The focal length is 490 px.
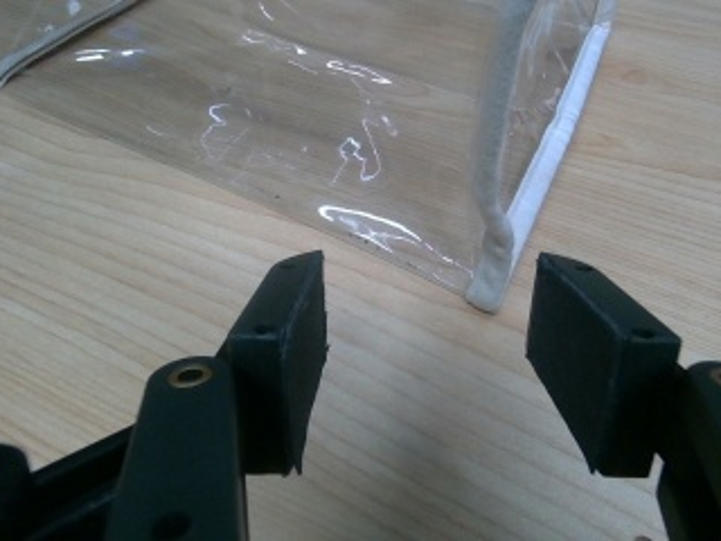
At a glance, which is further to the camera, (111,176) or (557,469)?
(111,176)

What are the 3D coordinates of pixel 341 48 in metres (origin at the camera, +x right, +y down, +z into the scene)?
(-0.010, -0.114, 0.251)

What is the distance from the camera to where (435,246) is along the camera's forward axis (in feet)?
0.565

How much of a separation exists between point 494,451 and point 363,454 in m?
0.035

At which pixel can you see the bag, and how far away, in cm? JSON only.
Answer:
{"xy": [354, 125], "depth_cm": 21.3}

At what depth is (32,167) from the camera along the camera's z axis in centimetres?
19.6

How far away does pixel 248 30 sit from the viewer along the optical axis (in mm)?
261

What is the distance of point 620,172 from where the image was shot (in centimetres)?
19.6

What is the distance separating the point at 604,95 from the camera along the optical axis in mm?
228

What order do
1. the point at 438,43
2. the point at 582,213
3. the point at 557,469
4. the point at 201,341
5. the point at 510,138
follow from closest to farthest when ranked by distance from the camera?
1. the point at 557,469
2. the point at 201,341
3. the point at 582,213
4. the point at 510,138
5. the point at 438,43

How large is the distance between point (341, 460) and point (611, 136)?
0.584 feet

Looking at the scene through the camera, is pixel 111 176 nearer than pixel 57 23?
Yes

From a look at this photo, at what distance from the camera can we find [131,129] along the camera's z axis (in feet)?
0.693

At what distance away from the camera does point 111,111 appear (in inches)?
8.60

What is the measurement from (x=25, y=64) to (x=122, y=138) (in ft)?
0.248

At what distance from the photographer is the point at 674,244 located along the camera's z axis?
17.2cm

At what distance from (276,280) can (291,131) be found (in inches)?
5.34

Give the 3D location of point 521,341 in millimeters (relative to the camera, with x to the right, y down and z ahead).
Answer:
(50, 22, 149)
